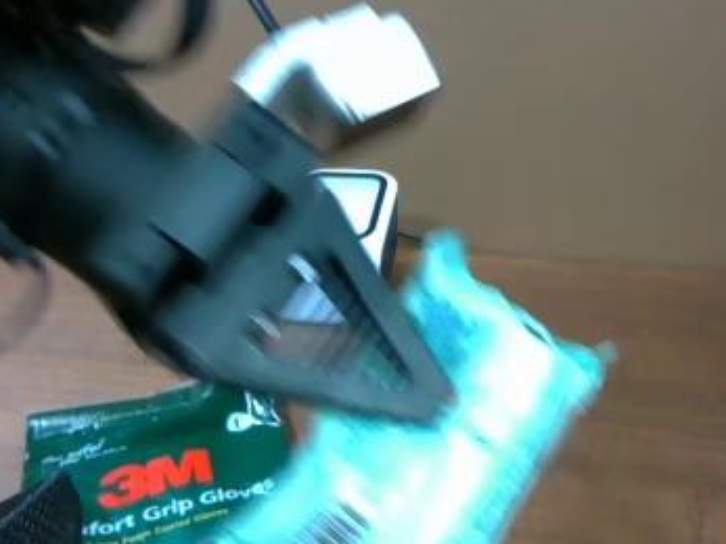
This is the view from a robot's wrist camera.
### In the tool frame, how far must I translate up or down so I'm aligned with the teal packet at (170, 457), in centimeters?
down: 17.1

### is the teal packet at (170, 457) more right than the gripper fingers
No

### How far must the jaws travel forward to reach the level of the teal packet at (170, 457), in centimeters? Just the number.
21.3

